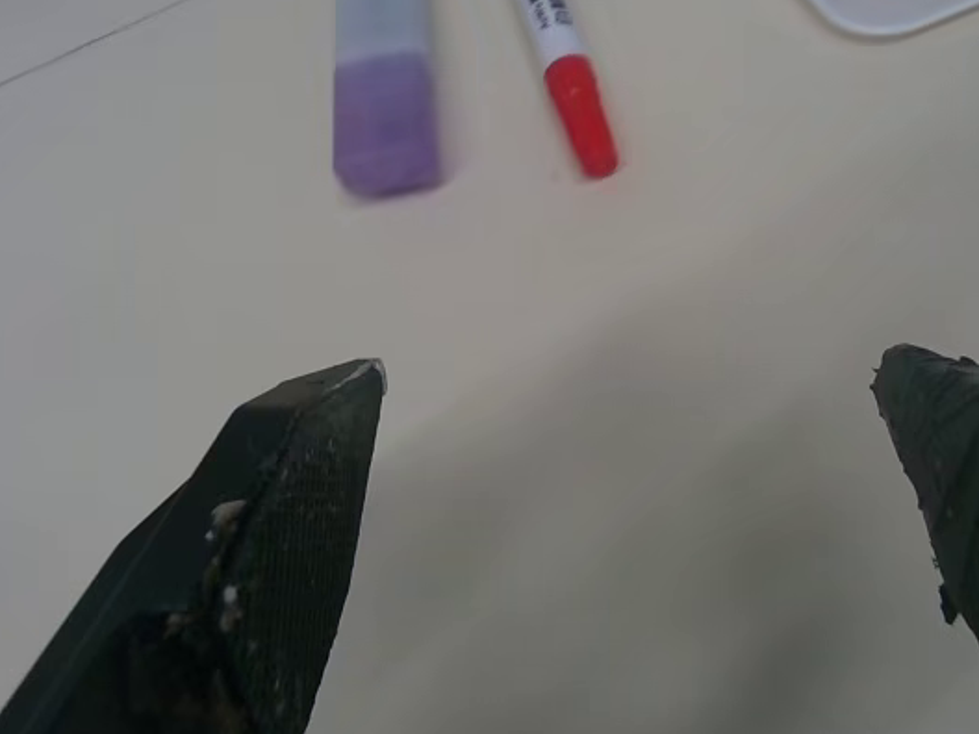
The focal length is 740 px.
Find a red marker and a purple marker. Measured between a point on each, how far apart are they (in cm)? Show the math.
Red marker: pixel (570, 80), depth ≈ 18.9 cm
Purple marker: pixel (384, 101), depth ≈ 19.1 cm
Gap in the image plane ≈ 4.9 cm
Depth gap = 19.1 - 18.9 = 0.2 cm
Straight-line distance = √(gap in the image plane² + depth gap²) = √(4.9² + 0.2²) = 4.9 cm
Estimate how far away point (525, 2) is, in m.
0.207
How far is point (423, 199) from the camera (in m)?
0.190
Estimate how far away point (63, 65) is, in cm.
24.9
